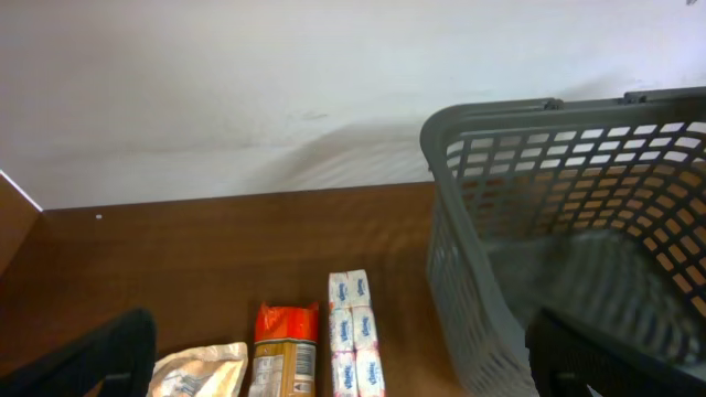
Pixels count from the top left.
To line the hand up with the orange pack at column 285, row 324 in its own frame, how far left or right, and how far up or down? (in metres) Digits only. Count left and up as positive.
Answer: (+0.095, -0.295)
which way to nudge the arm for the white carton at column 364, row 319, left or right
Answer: right
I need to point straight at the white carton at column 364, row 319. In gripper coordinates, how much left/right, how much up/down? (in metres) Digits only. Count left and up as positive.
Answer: (-0.013, -0.265)
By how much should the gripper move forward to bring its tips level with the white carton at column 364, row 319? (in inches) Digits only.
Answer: 10.7
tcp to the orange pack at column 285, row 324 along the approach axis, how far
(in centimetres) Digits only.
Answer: 29.1
